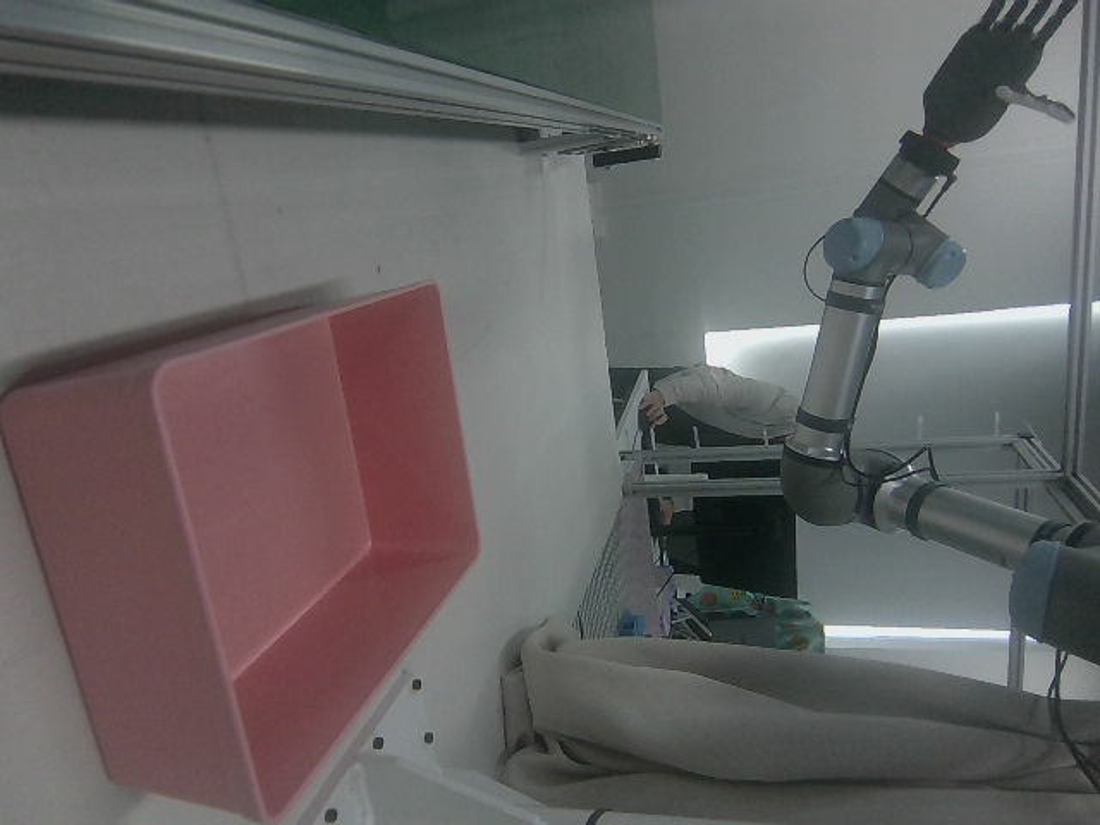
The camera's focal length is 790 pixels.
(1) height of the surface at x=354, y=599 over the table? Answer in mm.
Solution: 30 millimeters.
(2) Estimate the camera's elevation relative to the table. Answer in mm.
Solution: 354 millimeters.
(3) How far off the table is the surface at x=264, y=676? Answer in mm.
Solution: 19 millimeters.
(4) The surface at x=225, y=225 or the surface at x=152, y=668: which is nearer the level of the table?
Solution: The surface at x=225, y=225.
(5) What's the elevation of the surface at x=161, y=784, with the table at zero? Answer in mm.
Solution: 38 millimeters.
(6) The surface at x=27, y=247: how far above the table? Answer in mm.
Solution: 0 millimeters.
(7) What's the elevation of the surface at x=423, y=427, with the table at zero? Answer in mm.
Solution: 69 millimeters.
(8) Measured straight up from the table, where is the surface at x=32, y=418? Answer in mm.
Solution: 26 millimeters.
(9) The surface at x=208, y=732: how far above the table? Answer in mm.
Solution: 80 millimeters.
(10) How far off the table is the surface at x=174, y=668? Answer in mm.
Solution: 71 millimeters.
